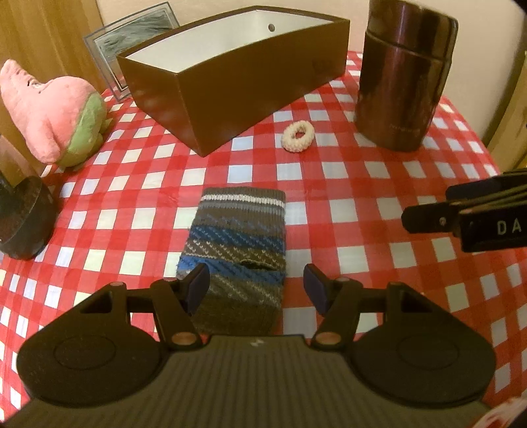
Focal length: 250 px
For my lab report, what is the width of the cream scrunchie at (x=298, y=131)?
1.6 inches
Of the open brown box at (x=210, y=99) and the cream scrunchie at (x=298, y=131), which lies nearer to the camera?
the open brown box
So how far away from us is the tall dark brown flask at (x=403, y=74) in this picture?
7.9 inches
